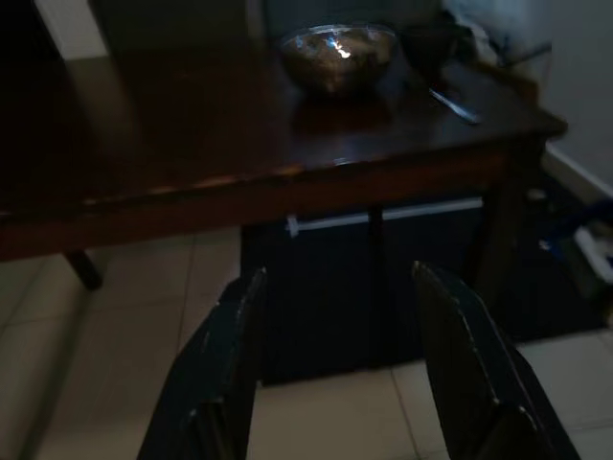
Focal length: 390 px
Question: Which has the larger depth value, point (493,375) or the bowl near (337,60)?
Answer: It would be the bowl near (337,60).

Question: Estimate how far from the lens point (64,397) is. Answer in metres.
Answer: Somewhere near 0.901 metres.

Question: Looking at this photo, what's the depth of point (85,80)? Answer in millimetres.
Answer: Somewhere near 806 millimetres.

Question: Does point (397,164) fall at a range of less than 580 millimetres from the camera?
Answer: Yep.

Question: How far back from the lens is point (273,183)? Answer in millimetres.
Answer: Depth: 419 millimetres.

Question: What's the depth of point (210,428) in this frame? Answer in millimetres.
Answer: Estimated at 65 millimetres.

